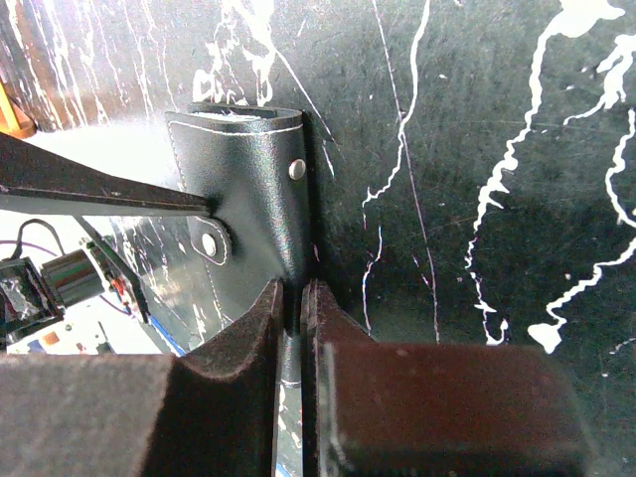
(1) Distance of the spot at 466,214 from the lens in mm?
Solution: 95
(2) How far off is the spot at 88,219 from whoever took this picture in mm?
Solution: 478
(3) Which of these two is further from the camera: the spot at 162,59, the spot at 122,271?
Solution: spot at 122,271
